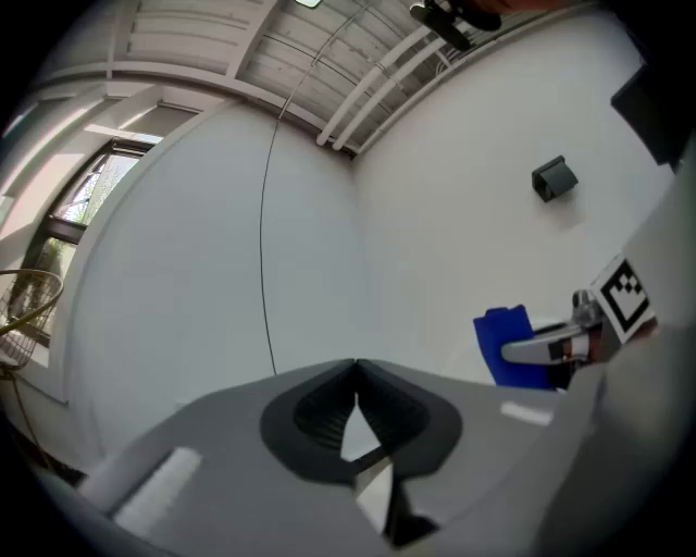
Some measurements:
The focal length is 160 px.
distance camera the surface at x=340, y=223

Roughly 1122 mm

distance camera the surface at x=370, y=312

Roughly 983 mm

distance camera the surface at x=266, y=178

Roughly 851 mm

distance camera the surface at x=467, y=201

Roughly 726 mm

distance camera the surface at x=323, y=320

Roughly 766 mm

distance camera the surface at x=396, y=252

Roughly 1013 mm

